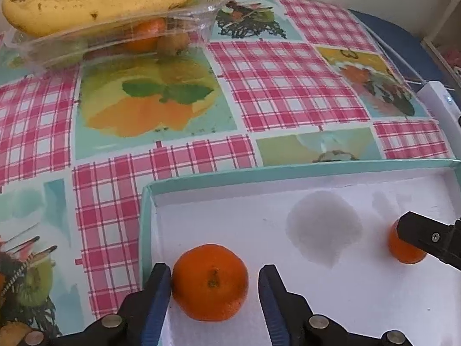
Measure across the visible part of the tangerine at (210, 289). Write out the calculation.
Physical span ≈ 3.8 cm
Edges: (210, 243), (210, 321)
Apparent span = 321 − 243 = 78 px
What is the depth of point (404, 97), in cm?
23.3
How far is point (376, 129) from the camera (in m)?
0.203
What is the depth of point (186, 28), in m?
0.179
